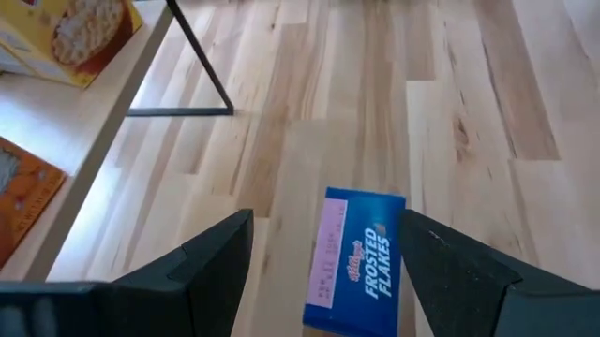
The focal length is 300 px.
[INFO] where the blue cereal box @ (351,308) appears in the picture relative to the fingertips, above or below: below
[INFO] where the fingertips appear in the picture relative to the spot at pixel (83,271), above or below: above
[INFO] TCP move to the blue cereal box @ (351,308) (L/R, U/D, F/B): 0.01 meters right / 0.05 meters down / 0.01 meters forward
